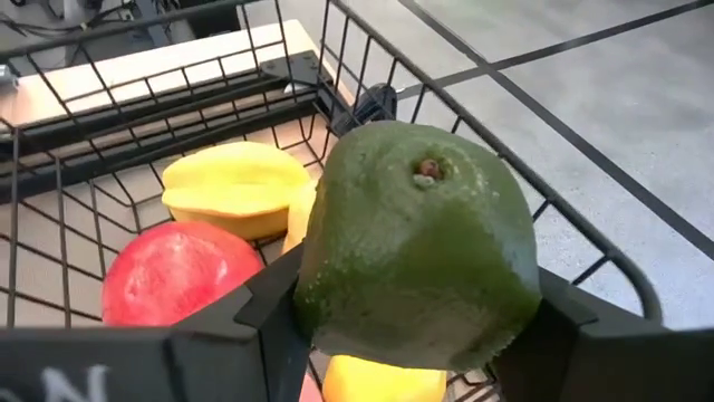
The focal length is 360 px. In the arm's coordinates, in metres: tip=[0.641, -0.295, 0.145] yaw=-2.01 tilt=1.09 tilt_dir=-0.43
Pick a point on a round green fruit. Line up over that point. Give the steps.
Round green fruit: pixel (415, 246)
Going straight down, the gripper lands at: (391, 263)
Error right in the picture: about 0.001 m
Error up in the picture: about -0.022 m (measured in the arm's xy plane; from this camera angle, the point appears above the landing spot)
Picture right, in the arm's axes = (cos(yaw), sin(yaw)) = (cos(-2.01), sin(-2.01)) = (-0.425, -0.905)
Picture up, in the arm's axes = (-sin(yaw), cos(yaw)) = (0.905, -0.425)
Move = error right * picture right + error up * picture up = 0.001 * (-0.425, -0.905) + (-0.022) * (0.905, -0.425) = (-0.020, 0.008) m
New position = tip + move = (0.641, -0.295) + (-0.020, 0.008) = (0.621, -0.287) m
Distance to move = sqrt((-0.020)^2 + 0.008^2) = 0.022 m
Already lined up (within 0.02 m)? 0.022 >= 0.02, so no
